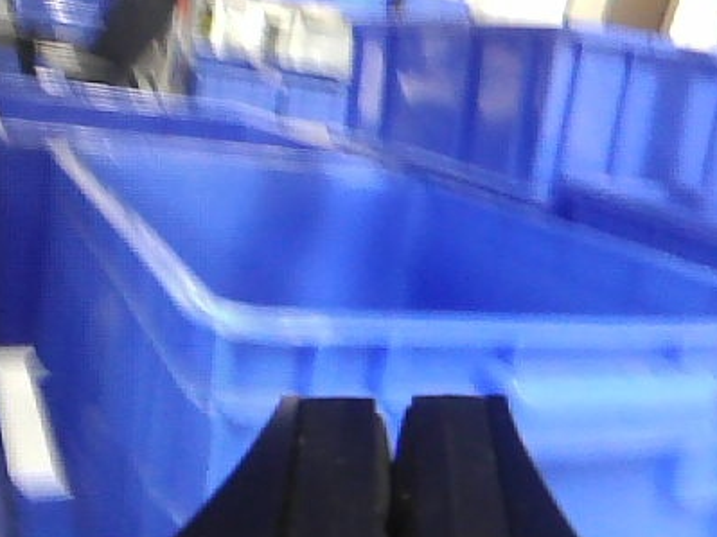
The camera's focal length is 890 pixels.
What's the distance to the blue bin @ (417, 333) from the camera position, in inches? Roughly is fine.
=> 12 in
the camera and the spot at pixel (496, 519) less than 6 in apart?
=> yes
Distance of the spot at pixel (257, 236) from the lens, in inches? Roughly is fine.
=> 27 in
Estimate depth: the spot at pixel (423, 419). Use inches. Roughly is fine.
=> 4 in
